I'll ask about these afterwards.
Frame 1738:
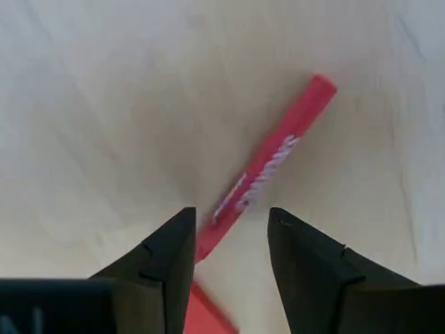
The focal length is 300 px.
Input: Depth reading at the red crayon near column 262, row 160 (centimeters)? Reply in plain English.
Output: Close to 10.3 cm.
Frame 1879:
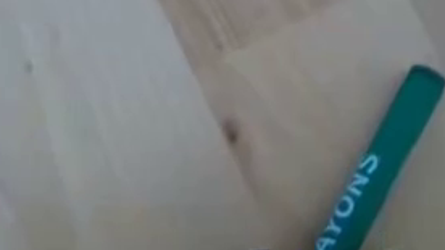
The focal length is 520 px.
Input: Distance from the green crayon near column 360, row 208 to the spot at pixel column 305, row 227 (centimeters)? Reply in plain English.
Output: It's about 1.2 cm.
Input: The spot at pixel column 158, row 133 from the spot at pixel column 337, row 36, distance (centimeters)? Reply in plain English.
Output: Roughly 4.2 cm in a straight line.
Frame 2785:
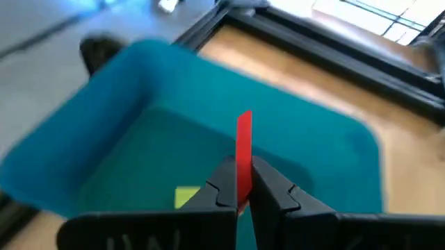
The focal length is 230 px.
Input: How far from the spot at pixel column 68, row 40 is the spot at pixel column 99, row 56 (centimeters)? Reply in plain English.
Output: About 126.8 cm apart.
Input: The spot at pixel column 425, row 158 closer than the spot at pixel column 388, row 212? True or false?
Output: false
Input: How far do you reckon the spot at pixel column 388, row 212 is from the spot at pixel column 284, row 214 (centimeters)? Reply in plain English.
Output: Around 18.8 cm.
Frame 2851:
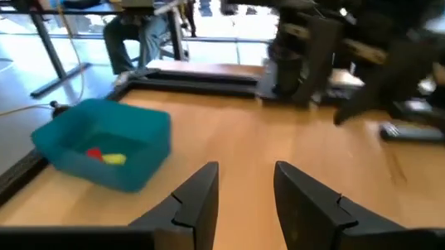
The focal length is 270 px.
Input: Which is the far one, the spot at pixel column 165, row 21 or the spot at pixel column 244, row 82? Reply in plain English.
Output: Looks like the spot at pixel column 165, row 21.
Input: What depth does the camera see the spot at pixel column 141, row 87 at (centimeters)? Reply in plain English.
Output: It's about 63.8 cm away.
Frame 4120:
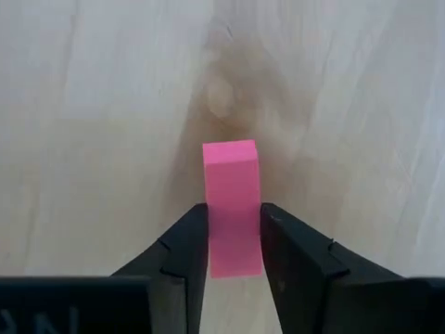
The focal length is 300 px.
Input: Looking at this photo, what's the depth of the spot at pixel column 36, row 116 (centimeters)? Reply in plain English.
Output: The depth is 10.4 cm.
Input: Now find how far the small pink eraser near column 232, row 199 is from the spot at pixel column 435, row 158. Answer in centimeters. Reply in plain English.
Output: I get 8.4 cm.
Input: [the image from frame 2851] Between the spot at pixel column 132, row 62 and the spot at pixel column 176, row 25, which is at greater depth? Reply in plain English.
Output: The more distant is the spot at pixel column 132, row 62.
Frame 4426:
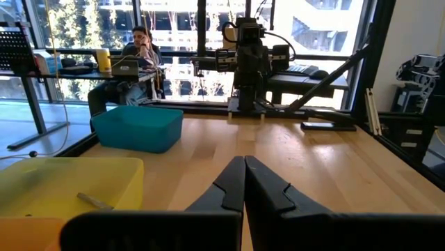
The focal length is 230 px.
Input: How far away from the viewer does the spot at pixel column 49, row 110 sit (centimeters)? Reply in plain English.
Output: 329.9 cm or so.
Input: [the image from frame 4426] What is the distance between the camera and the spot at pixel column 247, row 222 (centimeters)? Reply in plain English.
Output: Maybe 31.3 cm.
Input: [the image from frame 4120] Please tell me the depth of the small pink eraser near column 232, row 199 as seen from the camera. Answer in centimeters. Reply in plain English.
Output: 10.4 cm or so.
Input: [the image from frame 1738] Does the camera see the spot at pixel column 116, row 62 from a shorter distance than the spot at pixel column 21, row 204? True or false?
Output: true
